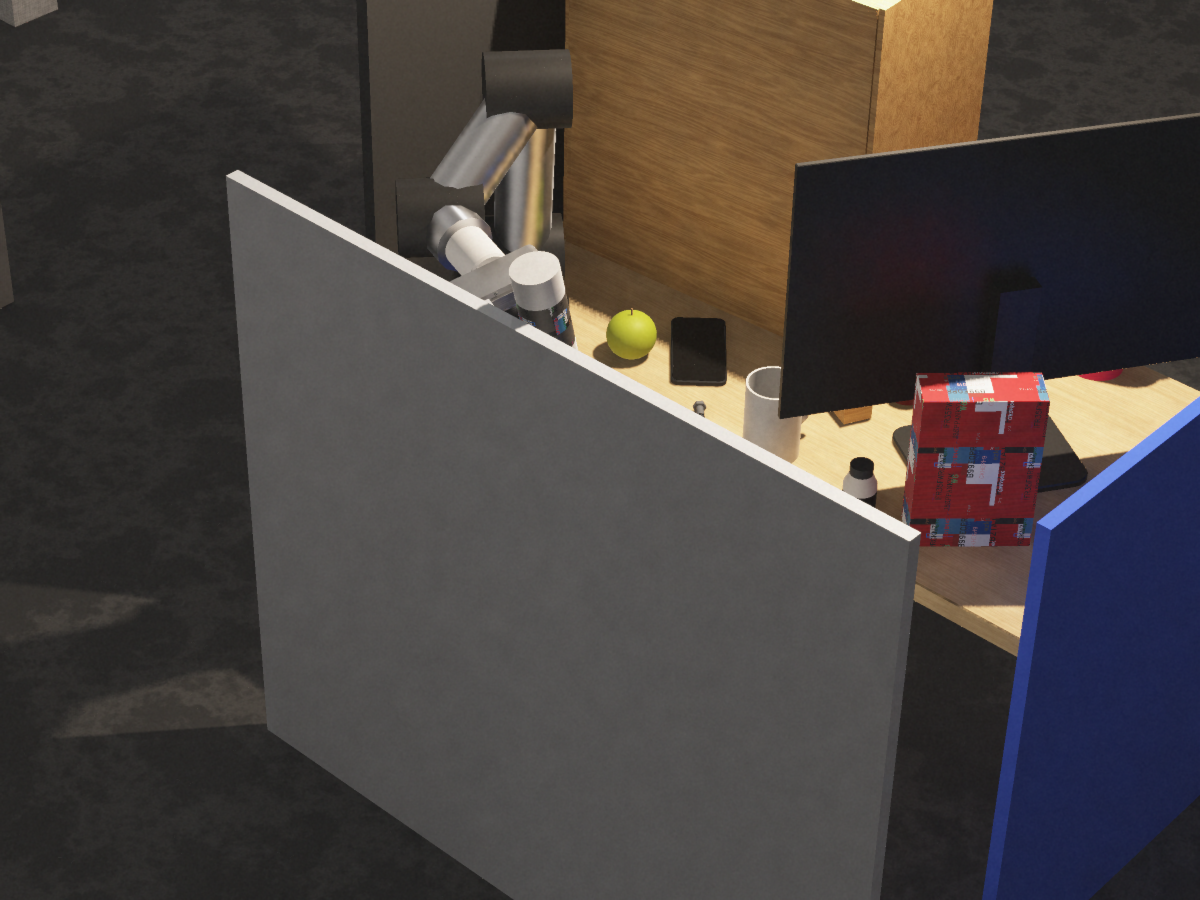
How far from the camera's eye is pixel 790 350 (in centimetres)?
329.1

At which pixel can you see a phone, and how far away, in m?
[698,351], 3.661 m

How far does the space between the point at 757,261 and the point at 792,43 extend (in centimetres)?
34.6

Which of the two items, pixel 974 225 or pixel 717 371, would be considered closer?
pixel 974 225

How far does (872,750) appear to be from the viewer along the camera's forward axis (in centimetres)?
299.9

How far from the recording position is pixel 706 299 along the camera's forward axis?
148.34 inches

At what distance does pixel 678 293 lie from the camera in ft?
12.438

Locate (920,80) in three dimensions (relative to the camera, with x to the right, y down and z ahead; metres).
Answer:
(0.415, -0.478, 3.481)

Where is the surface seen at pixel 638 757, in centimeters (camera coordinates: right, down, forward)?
(4.7, 37.9, 331.8)

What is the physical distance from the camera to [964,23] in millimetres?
3518

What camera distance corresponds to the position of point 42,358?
469.2cm

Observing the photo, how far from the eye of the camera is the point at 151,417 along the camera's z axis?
455.6 cm

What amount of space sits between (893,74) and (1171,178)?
0.378 metres

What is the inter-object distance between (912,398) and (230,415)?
1558 mm

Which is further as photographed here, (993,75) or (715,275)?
(993,75)

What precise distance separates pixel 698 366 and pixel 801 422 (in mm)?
199

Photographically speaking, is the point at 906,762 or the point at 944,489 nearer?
the point at 944,489

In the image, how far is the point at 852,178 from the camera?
3165 mm
